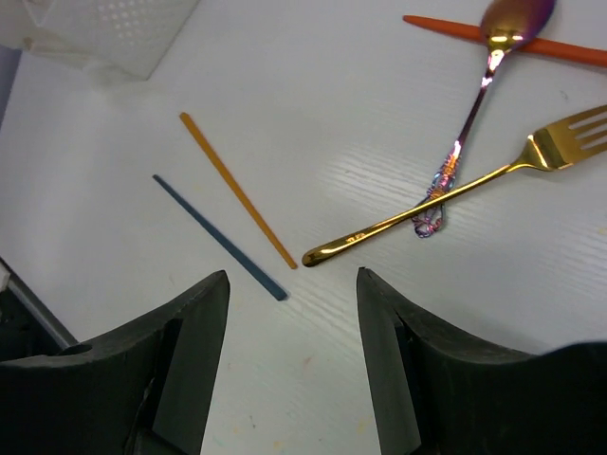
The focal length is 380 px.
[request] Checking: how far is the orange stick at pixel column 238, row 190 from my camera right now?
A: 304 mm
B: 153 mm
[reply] A: 304 mm
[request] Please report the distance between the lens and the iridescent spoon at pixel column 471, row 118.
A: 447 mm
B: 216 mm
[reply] B: 216 mm
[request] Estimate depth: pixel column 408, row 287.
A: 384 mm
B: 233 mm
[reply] B: 233 mm
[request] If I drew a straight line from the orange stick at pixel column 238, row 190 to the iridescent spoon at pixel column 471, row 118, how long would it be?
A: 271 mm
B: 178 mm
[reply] B: 178 mm
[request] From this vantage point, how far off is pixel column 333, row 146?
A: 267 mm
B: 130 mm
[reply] A: 267 mm
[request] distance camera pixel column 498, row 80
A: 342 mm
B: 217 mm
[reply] B: 217 mm
